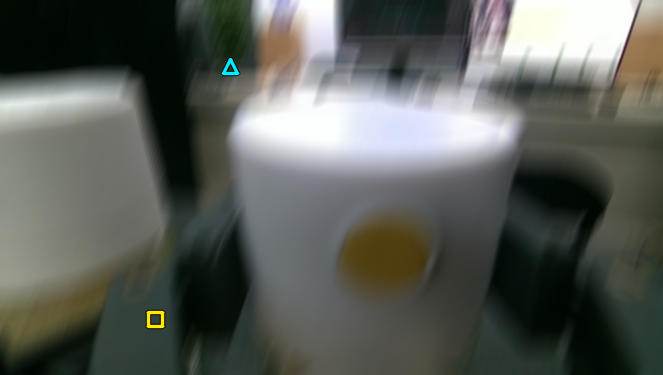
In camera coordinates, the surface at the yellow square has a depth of 55 millimetres.
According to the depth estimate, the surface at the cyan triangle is 4249 millimetres from the camera.
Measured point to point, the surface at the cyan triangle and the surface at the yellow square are 4629 millimetres apart.
